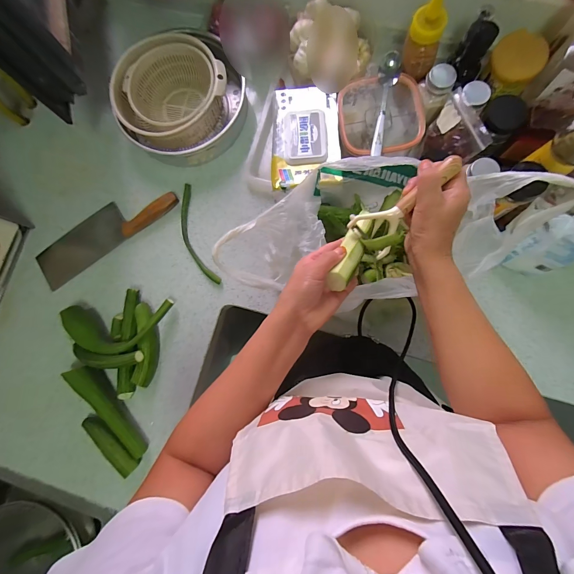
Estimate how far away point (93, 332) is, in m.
0.557
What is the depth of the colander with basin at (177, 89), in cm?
60.0
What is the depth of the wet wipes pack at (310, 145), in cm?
51.9
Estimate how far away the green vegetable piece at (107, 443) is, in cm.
55.2
